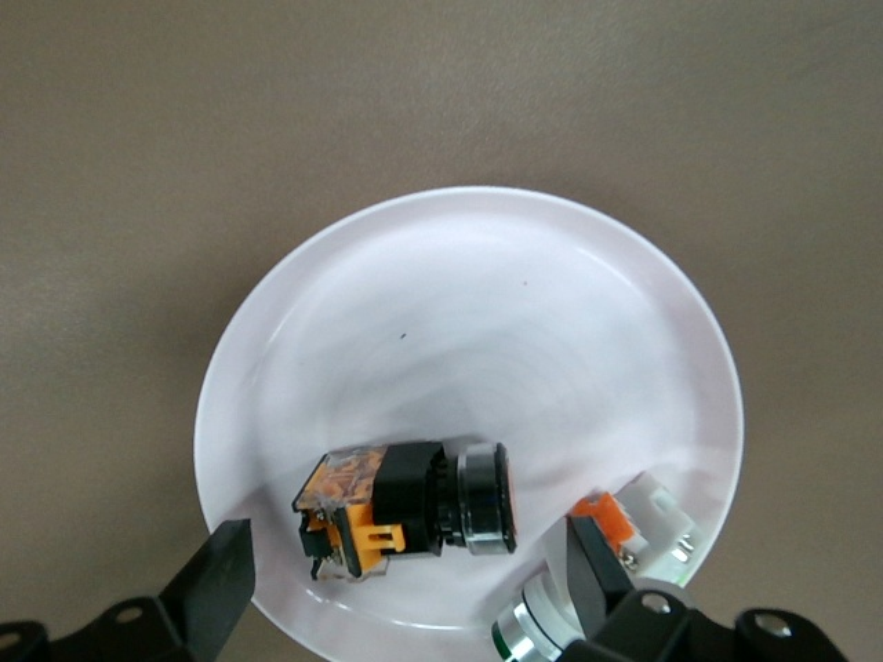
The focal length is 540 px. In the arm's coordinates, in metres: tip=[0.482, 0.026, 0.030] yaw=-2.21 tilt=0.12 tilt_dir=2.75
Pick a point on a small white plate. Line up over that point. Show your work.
Small white plate: pixel (507, 316)
Spot straight below the gripper: (409, 527)
Offset right in the picture: about 0.034 m
Offset up in the picture: about 0.059 m
Picture right, in the arm's axes = (cos(yaw), sin(yaw)) = (cos(-2.21), sin(-2.21)) = (-0.597, -0.803)
Picture up, in the arm's axes = (-sin(yaw), cos(yaw)) = (0.803, -0.597)
Move = offset right * picture right + offset up * picture up = 0.034 * (-0.597, -0.803) + 0.059 * (0.803, -0.597) = (0.027, -0.063) m
Target = tip + move = (0.482, 0.026) + (0.027, -0.063) = (0.509, -0.037) m
Distance to move = sqrt(0.027^2 + (-0.063)^2) = 0.069 m
Lined up before moving (within 0.02 m)? 0.069 >= 0.02, so no
